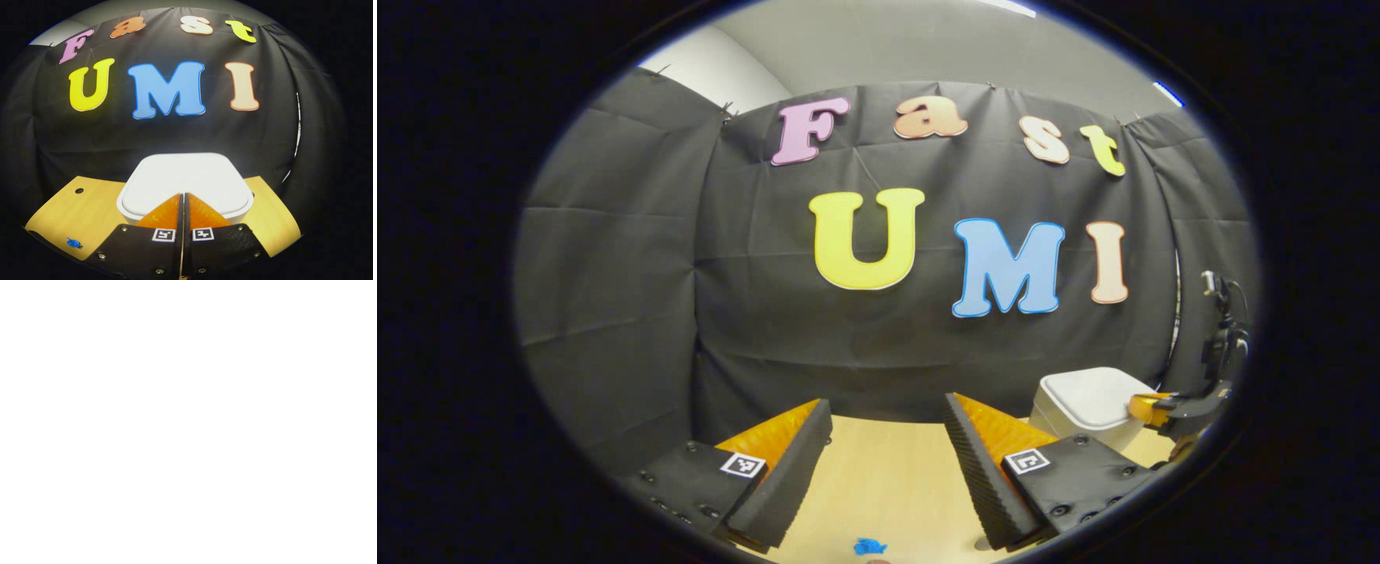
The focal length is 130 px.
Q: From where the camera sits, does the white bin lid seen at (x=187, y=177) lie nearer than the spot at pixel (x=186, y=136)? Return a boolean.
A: true
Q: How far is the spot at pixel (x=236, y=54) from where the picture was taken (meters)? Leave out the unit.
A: 0.469
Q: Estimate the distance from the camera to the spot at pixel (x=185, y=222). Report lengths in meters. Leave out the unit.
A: 0.081
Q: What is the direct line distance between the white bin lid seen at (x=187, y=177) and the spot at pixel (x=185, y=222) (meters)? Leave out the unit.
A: 0.131
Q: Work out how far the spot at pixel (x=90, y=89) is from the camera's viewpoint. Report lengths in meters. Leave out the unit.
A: 0.422
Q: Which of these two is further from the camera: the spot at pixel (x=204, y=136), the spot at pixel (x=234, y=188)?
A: spot at pixel (x=204, y=136)
